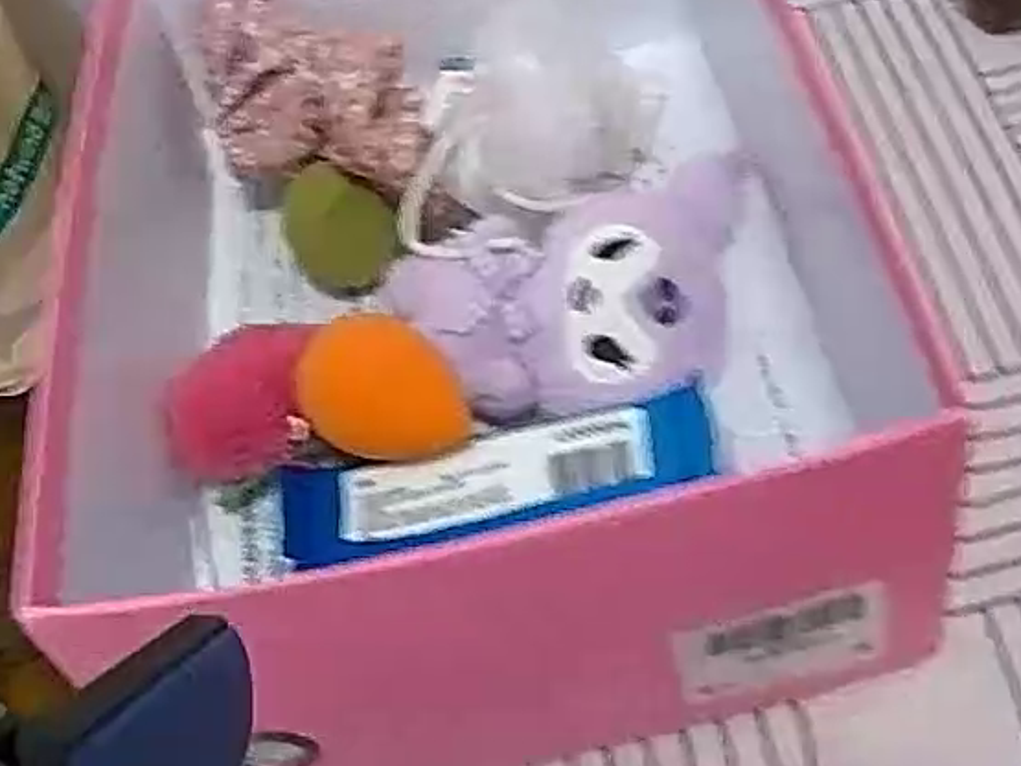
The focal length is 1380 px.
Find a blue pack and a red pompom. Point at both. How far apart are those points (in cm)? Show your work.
Blue pack: at (495, 477), depth: about 37.6 cm
Red pompom: at (232, 398), depth: about 38.7 cm
Offset in the image plane: about 8.1 cm
Depth offset = 38.7 - 37.6 = 1.1 cm
Total distance = sqrt(offset in the image plane^2 + depth offset^2) = sqrt(8.1^2 + 1.1^2) = 8.2 cm
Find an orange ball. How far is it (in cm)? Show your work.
Position in the image: (381, 387)
Opposite edges: (345, 317), (404, 462)
Span in the image = sqrt((404 - 345)^2 + (462 - 317)^2) = 157 px
Real span: about 4.4 cm
Depth = focal length * real span / span in the image = 1380 * 4.4 / 157 = 38.7 cm
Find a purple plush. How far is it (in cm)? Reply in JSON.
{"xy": [565, 282], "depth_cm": 40.0}
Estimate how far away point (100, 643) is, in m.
0.268
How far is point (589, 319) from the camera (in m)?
0.394
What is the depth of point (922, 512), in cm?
28.7
